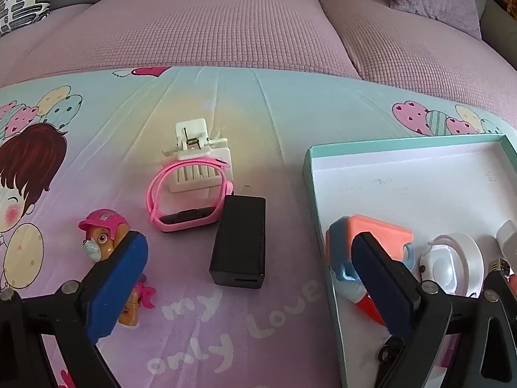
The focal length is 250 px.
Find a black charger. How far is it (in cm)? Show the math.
Location: (238, 254)
Edge pixels: (215, 238), (264, 243)
Size in pixels = sqrt((264 - 215)^2 + (243 - 238)^2) = 49 px
True size: about 2.8 cm
Depth = focal length * true size / size in pixels = 250 * 2.8 / 49 = 14.3 cm
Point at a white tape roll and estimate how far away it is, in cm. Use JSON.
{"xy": [454, 239], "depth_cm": 12.3}
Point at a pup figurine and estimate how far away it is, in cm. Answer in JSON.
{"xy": [105, 228], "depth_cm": 14.5}
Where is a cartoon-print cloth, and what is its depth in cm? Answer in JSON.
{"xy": [217, 349], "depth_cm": 12.9}
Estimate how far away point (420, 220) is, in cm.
17.4
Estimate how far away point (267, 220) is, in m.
0.183
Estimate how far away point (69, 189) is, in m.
0.190
